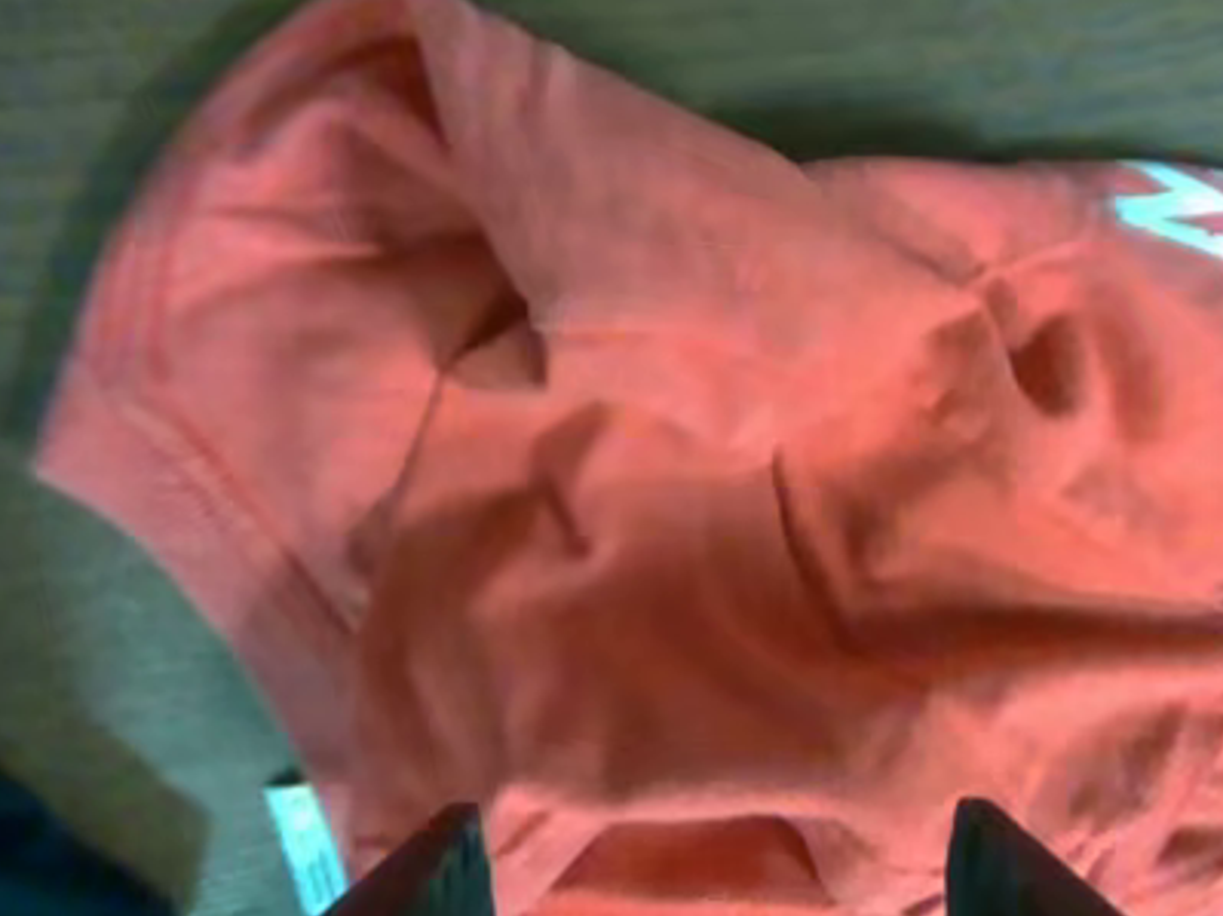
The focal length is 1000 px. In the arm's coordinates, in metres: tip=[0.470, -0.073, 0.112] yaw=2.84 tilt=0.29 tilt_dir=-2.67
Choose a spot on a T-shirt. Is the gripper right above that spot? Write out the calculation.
T-shirt: pixel (740, 497)
Going straight down, the gripper lands at: (611, 545)
Offset right in the image ≈ 0.026 m
Offset up in the image ≈ 0.006 m
Image right, in the arm's axes = (cos(yaw), sin(yaw)) = (cos(2.84), sin(2.84)) = (-0.955, 0.297)
Image up, in the arm's axes = (-sin(yaw), cos(yaw)) = (-0.297, -0.955)
Move = offset right × image right + offset up × image up = 0.026 × (-0.955, 0.297) + 0.006 × (-0.297, -0.955) = (-0.027, 0.002) m
Target = tip + move = (0.470, -0.073) + (-0.027, 0.002) = (0.443, -0.071) m
Distance to move = √((-0.027)² + 0.002²) = 0.027 m
Lined up (within 0.02 m)? 0.027 ≥ 0.02, so no
